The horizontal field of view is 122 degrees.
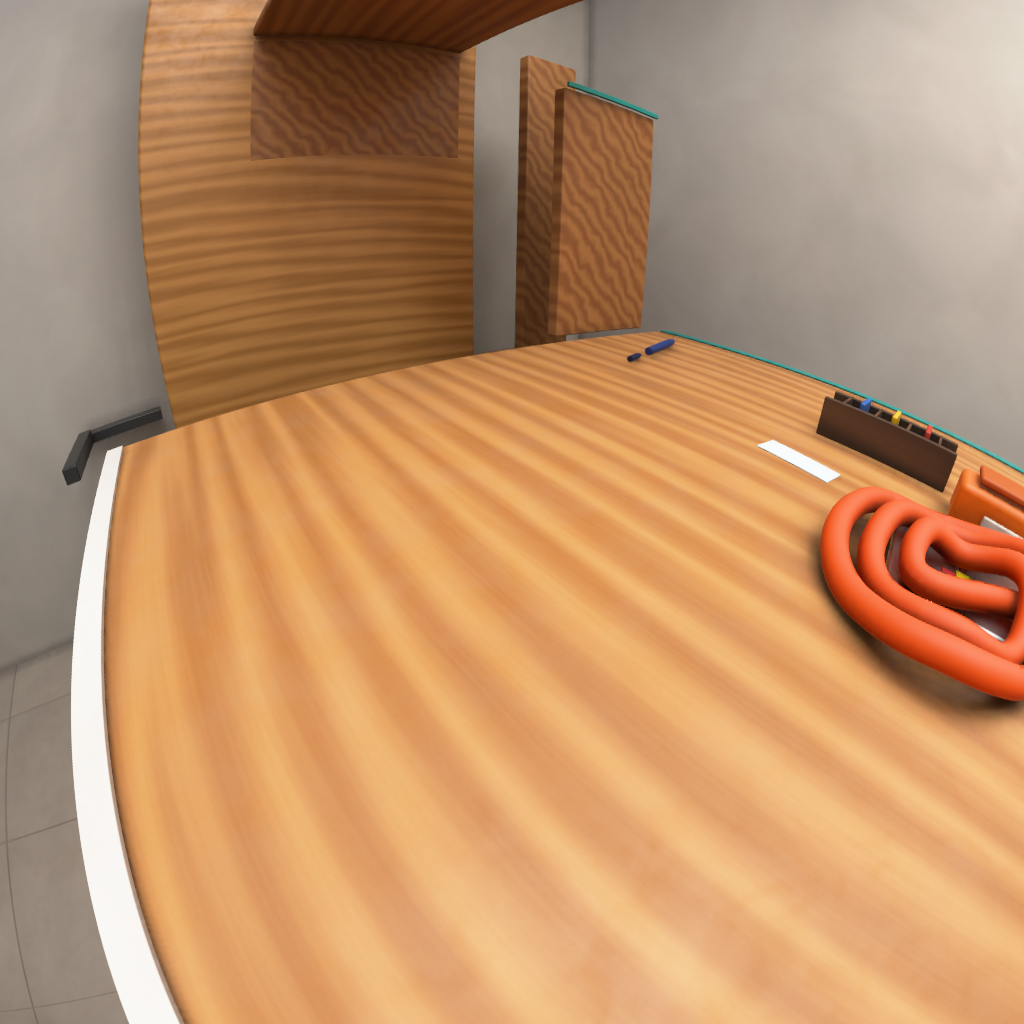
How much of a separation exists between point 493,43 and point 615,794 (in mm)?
1981

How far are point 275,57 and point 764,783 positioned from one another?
137.5 cm

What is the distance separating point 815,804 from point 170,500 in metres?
0.546

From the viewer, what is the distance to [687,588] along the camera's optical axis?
304mm

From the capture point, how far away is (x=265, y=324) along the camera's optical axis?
3.131 ft

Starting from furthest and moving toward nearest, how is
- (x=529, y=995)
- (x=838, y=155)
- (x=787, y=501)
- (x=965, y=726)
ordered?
(x=838, y=155), (x=787, y=501), (x=965, y=726), (x=529, y=995)

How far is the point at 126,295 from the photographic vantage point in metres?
0.892

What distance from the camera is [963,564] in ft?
0.935

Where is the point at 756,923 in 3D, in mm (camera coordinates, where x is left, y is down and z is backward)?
(-97, 163, -124)

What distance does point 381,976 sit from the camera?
11.2cm

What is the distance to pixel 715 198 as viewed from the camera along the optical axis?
126.5cm

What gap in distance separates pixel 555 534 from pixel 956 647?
289 mm

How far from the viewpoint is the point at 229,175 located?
731 mm

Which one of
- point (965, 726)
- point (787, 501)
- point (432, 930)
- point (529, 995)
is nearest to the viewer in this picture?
point (529, 995)

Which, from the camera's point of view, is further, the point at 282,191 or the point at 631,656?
the point at 282,191

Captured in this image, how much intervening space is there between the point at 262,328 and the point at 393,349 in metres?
0.358

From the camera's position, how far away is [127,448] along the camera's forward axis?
1.643 ft

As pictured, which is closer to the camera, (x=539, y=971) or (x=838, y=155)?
(x=539, y=971)

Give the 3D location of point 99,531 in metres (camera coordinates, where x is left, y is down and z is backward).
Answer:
(0.379, 0.018, -0.329)

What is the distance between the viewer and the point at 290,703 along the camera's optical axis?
0.718 feet

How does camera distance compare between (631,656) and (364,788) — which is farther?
(631,656)

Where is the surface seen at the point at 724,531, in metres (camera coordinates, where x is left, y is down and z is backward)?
(-0.171, 0.016, -0.362)

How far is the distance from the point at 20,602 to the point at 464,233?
5.842 ft
